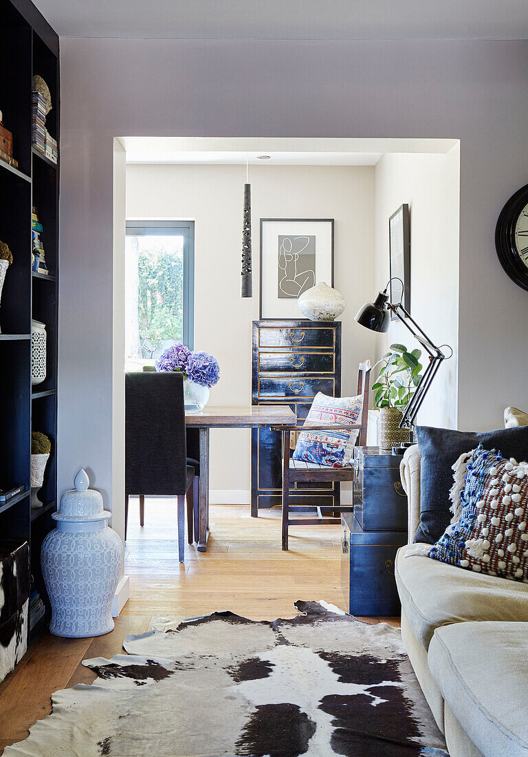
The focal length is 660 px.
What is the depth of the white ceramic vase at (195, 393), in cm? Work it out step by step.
Endpoints: (186, 379), (186, 410)
Physical span ≈ 18.8 cm
Span in pixels = 410 − 379 = 31 px
Distance from the camera = focal length × physical span ÷ span in pixels = 660 × 18.8 ÷ 31 = 400.3 cm
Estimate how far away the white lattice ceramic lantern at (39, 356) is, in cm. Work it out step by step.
Endpoints: (38, 321), (38, 384)
Physical span ≈ 25.1 cm
Span in pixels = 384 − 321 = 63 px
Distance from the camera = focal length × physical span ÷ span in pixels = 660 × 25.1 ÷ 63 = 263.0 cm
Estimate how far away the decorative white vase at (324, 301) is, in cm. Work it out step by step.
Endpoints: (297, 301), (345, 301)
Physical span ≈ 34.4 cm
Span in pixels = 345 − 297 = 48 px
Distance from the camera = focal length × physical span ÷ span in pixels = 660 × 34.4 ÷ 48 = 473.0 cm
